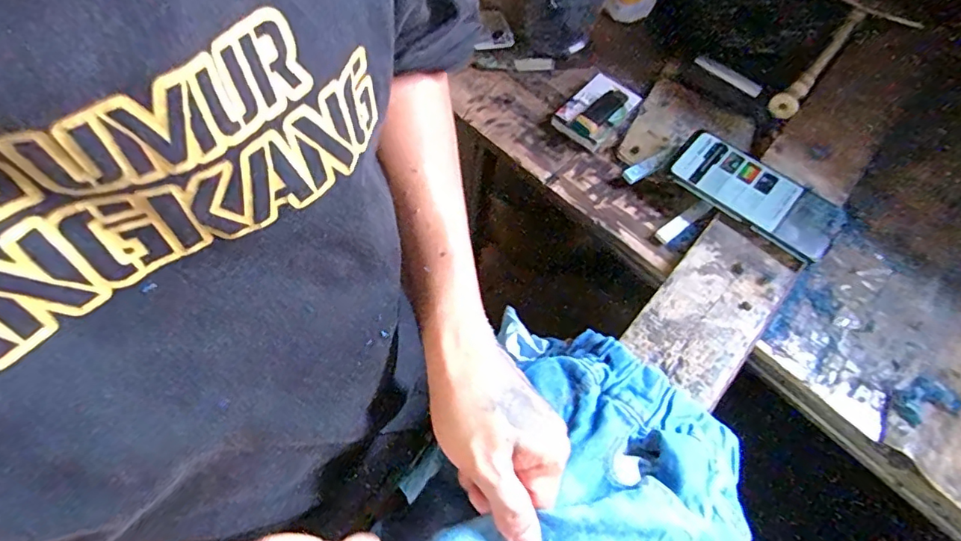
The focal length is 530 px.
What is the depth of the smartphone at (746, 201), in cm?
53.0
